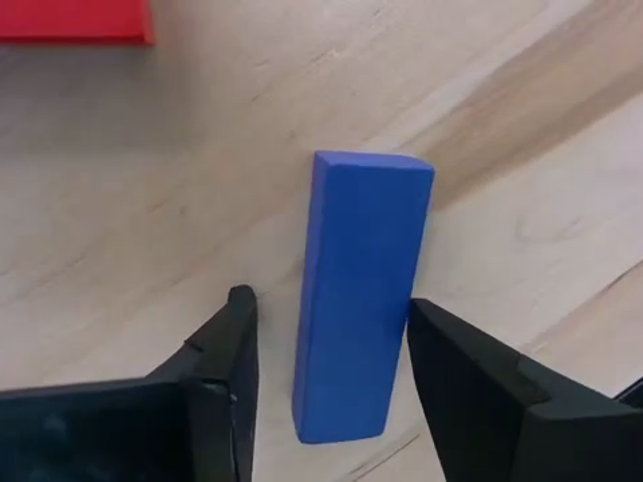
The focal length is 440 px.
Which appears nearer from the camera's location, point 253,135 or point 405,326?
point 253,135

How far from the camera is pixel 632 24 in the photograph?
101 millimetres

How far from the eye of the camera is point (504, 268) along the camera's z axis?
0.395 feet

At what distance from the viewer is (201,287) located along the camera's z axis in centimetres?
10.4

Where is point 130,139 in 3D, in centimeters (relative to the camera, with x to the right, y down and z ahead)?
(-3.9, -2.1, 8.9)

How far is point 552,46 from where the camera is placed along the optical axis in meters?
0.100

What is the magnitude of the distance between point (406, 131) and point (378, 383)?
0.063 meters

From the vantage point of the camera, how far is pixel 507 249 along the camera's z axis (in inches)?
4.66

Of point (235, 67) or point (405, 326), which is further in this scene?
point (405, 326)

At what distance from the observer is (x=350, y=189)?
89 mm

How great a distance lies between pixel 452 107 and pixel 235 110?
0.162 feet

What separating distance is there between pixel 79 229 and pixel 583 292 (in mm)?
137

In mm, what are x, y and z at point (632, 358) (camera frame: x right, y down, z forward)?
(105, 40, 145)

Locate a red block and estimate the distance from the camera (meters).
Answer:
[15,20], 0.071 meters

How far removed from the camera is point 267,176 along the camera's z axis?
0.098 m

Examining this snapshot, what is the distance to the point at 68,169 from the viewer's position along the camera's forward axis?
0.089 m

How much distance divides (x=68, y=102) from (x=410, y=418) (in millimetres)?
124

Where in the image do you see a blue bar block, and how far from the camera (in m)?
[359,301], 0.100 m

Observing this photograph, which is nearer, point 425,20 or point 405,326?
point 425,20
